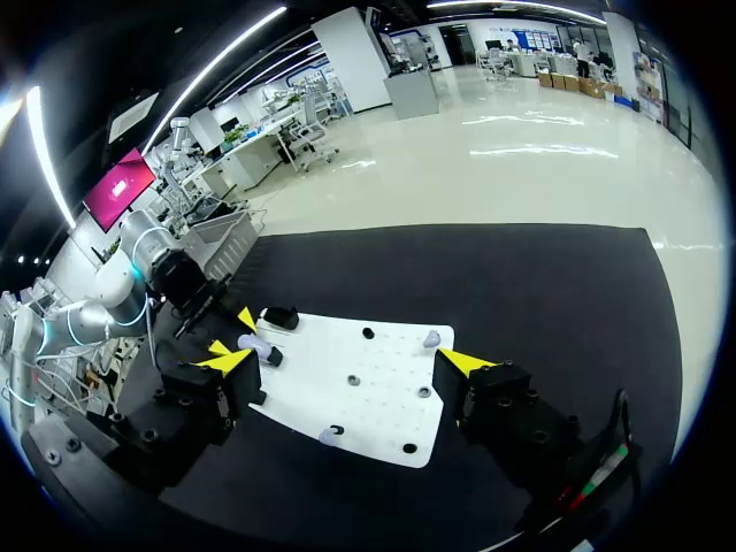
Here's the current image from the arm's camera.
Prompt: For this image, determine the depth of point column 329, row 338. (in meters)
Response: approx. 0.307 m

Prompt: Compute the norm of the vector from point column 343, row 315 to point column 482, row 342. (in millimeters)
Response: approx. 184 mm

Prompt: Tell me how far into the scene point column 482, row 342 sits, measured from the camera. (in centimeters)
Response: approx. 23.2 cm

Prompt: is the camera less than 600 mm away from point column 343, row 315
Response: yes

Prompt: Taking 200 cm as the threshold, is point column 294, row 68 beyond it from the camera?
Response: yes

